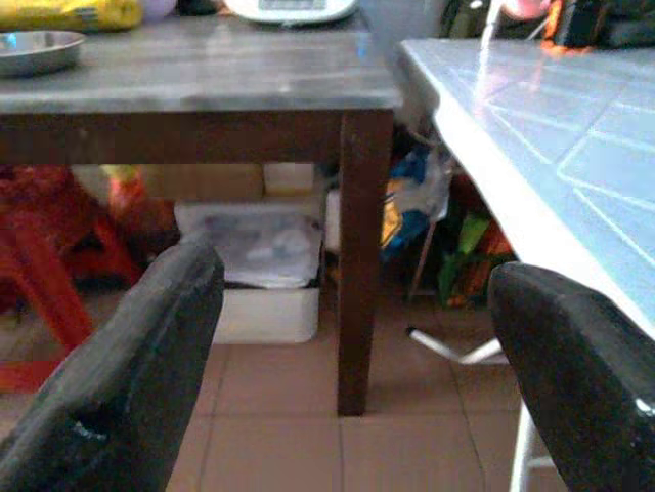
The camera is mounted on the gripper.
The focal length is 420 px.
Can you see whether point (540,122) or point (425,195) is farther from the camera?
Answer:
point (425,195)
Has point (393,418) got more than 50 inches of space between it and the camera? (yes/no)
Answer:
no
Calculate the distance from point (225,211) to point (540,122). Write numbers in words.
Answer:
thirty-two inches
